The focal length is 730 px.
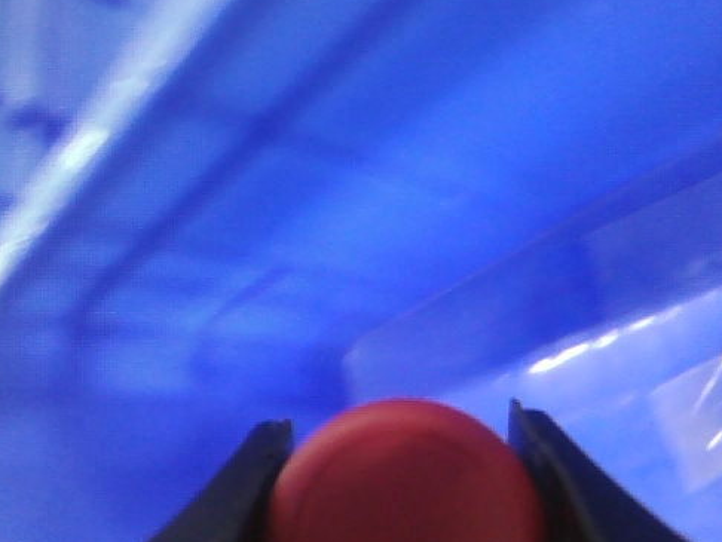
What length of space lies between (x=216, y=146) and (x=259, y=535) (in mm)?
130

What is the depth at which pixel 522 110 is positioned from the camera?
0.202m

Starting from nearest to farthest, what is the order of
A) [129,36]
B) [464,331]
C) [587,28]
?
[587,28] → [464,331] → [129,36]

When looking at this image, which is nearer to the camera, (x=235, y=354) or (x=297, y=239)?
(x=297, y=239)

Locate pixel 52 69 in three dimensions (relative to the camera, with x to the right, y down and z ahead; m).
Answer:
(-0.157, -0.103, 0.384)

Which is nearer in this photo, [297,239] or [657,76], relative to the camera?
[657,76]

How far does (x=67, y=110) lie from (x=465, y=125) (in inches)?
9.84

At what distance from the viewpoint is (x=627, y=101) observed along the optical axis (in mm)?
206

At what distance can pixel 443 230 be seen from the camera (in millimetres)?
262

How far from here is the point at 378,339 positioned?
1.102ft

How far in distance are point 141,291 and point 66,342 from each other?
0.032m

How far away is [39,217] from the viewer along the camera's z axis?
0.739 feet

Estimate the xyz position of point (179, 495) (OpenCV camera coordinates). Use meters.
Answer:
(-0.067, 0.083, 0.274)

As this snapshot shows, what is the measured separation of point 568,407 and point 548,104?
0.111m

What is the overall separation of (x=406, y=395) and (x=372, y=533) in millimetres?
229

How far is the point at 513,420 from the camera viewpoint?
11.3cm

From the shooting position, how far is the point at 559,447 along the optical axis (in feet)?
0.320

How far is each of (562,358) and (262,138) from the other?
0.136m

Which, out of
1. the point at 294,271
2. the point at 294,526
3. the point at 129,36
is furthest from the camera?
the point at 129,36

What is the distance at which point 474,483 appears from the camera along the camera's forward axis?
0.302 feet

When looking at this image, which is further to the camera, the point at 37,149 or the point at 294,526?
the point at 37,149

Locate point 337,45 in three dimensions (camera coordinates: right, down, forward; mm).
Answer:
(-5, -52, 170)

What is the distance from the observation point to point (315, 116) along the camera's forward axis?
19.2cm
